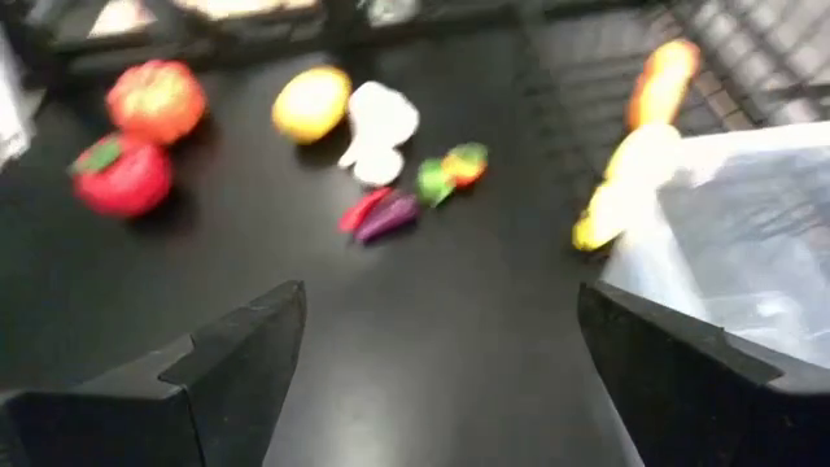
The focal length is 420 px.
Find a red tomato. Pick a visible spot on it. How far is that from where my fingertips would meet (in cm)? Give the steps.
Where the fingertips would meet: pixel (454, 303), depth: about 10.9 cm
Red tomato: pixel (122, 169), depth: about 34.7 cm
Ahead = object depth - fingertip depth = 34.7 - 10.9 = 23.8 cm
Right of the fingertips: about -25.1 cm
Down from the fingertips: about -7.0 cm
Straight-line distance = sqrt(ahead^2 + right^2 + down^2) = sqrt(23.8^2 + (-25.1)^2 + (-7.0)^2) = 35.3 cm
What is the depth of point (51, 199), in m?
0.41
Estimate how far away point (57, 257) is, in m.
0.37
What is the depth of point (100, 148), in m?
0.35
